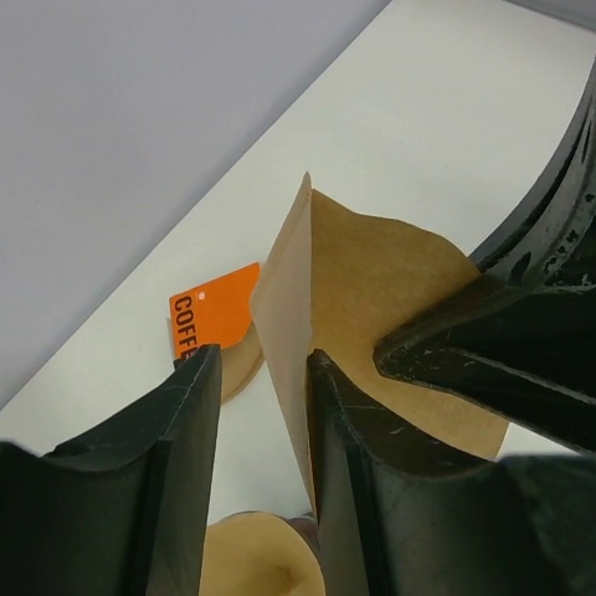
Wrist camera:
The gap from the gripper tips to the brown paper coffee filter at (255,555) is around 9.6 inches.
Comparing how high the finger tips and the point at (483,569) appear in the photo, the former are higher.
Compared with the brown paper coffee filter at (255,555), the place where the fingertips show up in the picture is higher.
